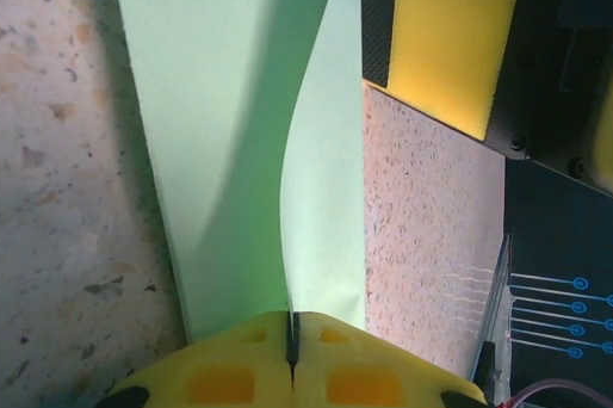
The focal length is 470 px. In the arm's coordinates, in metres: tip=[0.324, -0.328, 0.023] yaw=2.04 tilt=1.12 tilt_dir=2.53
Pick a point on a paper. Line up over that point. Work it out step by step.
Paper: at (229, 121)
Where the gripper would land: (240, 326)
Error right in the picture ≈ -0.008 m
Error up in the picture ≈ 0.043 m
Picture right, in the arm's axes = (cos(yaw), sin(yaw)) = (cos(2.04), sin(2.04)) = (-0.452, 0.892)
Picture up, in the arm's axes = (-sin(yaw), cos(yaw)) = (-0.892, -0.452)
Move = error right × picture right + error up × picture up = -0.008 × (-0.452, 0.892) + 0.043 × (-0.892, -0.452) = (-0.035, -0.027) m
Goal = tip + move = (0.324, -0.328) + (-0.035, -0.027) = (0.289, -0.355) m
Length of the move = √((-0.035)² + (-0.027)²) = 0.044 m
Already lined up (within 0.02 m)? 0.044 ≥ 0.02, so no
